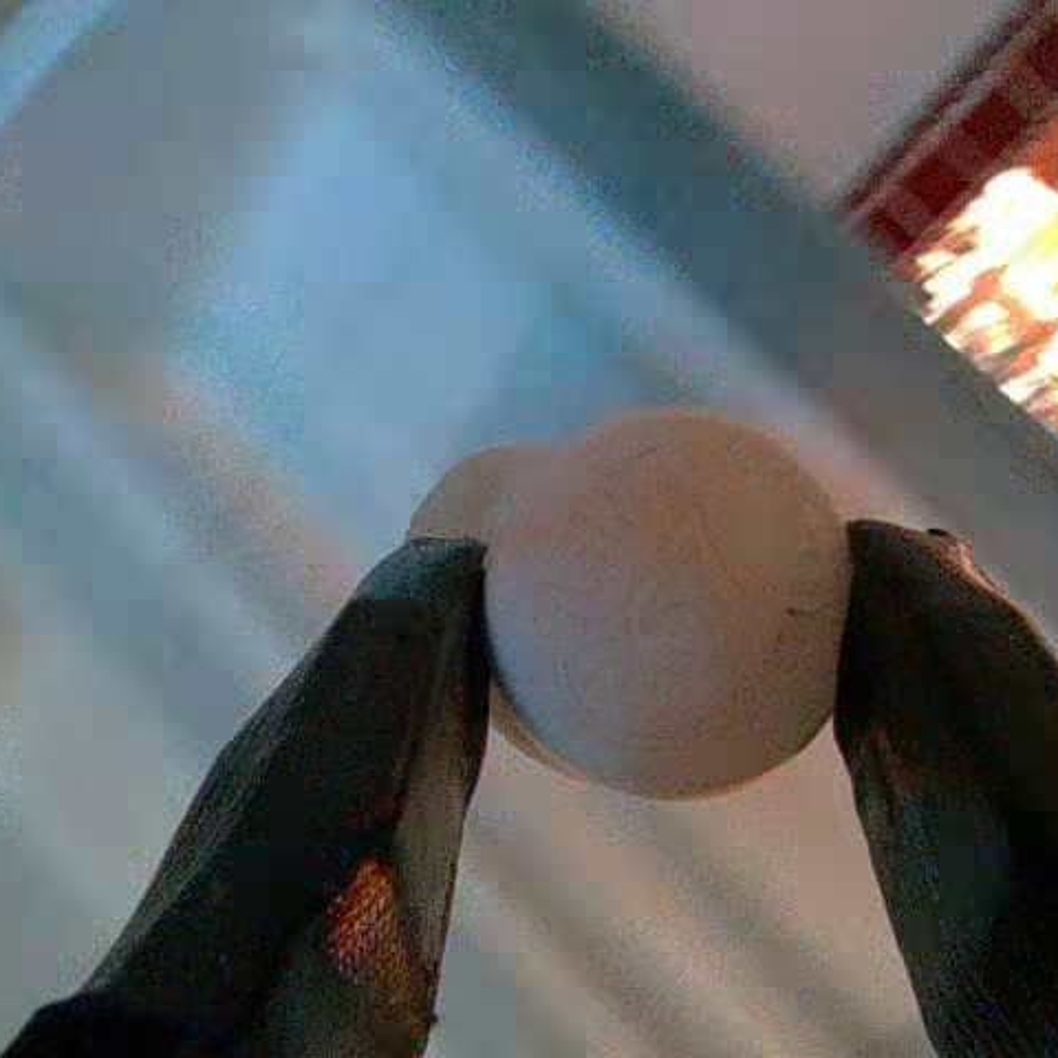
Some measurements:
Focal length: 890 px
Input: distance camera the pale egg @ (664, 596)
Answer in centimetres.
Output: 8.4 centimetres.
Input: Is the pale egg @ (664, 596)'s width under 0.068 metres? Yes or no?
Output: Yes.
